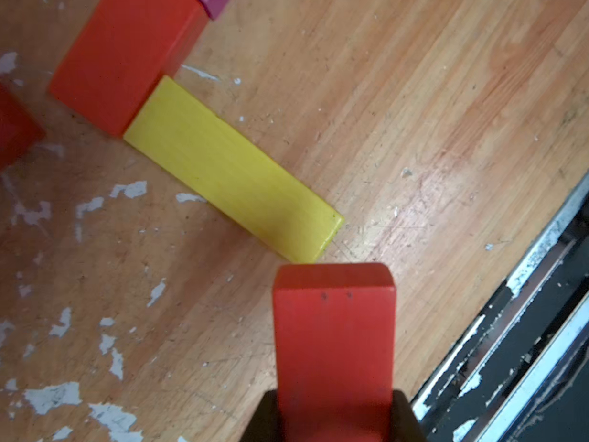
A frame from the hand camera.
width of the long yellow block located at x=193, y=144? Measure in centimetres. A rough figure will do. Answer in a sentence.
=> The long yellow block located at x=193, y=144 is approximately 3cm in width.
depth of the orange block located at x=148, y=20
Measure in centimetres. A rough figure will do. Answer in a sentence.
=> The orange block located at x=148, y=20 has a depth from the camera of 12cm.
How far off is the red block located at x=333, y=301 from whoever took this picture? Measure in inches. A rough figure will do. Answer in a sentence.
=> Looking through the camera, the red block located at x=333, y=301 is about 3in away.
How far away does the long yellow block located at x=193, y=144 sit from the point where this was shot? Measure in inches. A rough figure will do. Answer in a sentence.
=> The depth of the long yellow block located at x=193, y=144 is 5in.
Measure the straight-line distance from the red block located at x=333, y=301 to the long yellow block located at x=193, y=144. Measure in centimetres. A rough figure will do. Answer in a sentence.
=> The distance of the red block located at x=333, y=301 from the long yellow block located at x=193, y=144 is about 9cm.
